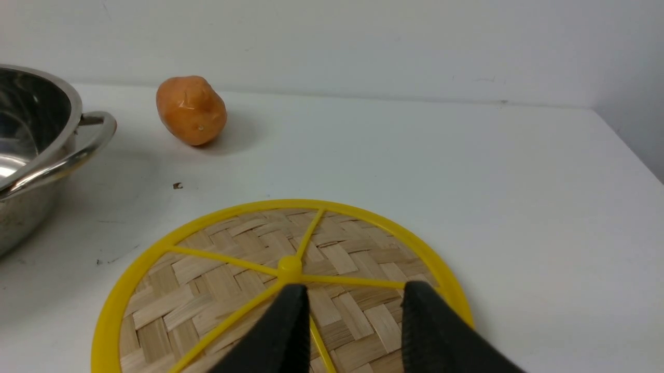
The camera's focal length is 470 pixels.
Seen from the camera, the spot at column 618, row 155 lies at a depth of 482 mm.
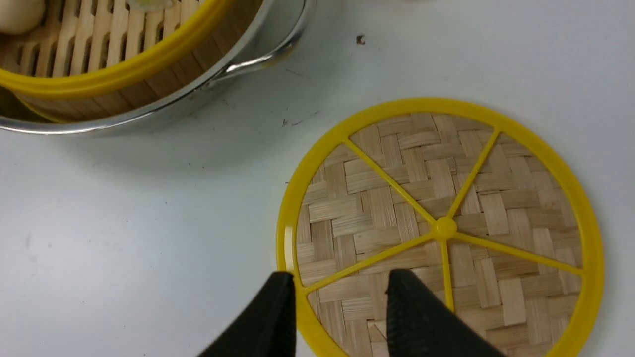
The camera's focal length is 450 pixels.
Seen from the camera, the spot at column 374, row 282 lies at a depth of 297 mm.
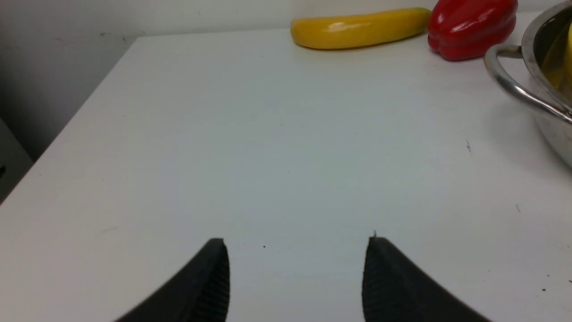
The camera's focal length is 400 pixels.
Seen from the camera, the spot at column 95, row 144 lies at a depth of 391 mm.
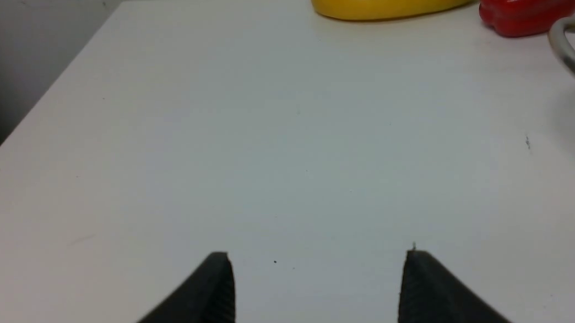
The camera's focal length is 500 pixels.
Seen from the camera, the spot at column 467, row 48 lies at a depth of 432 mm.
